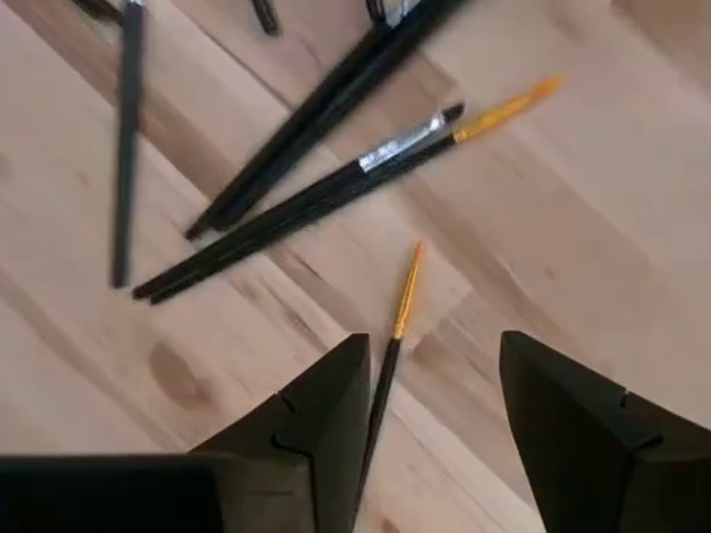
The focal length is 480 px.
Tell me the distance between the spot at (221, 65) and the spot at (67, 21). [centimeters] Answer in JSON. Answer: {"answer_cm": 6.5}
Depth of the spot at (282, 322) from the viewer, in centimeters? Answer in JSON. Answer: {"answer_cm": 18.1}
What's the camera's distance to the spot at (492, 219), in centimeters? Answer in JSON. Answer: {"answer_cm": 15.3}
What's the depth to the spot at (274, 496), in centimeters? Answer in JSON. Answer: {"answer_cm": 4.7}
